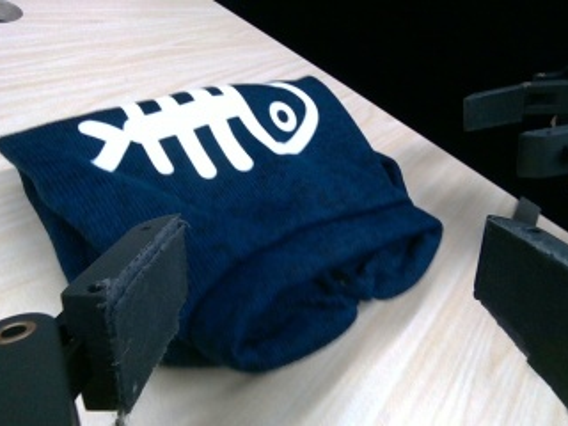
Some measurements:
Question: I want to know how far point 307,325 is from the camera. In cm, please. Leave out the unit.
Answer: 15.6

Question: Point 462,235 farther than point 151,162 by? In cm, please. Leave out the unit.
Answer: 9.7

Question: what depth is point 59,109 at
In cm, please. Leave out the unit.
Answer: 26.0

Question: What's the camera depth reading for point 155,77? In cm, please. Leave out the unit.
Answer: 32.2

